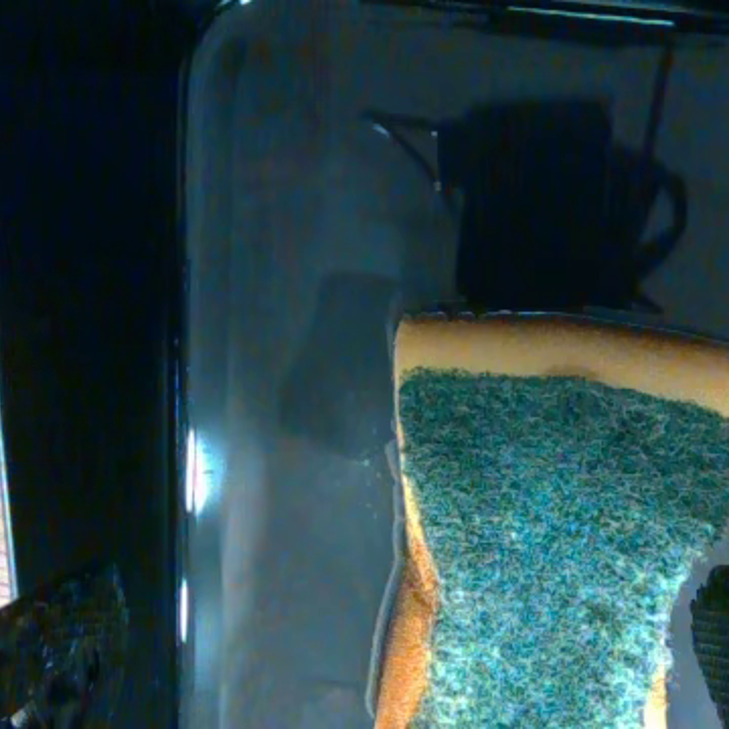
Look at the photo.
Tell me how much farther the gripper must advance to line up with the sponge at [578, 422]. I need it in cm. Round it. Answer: Approximately 1 centimetre
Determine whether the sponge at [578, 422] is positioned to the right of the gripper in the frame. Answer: Yes
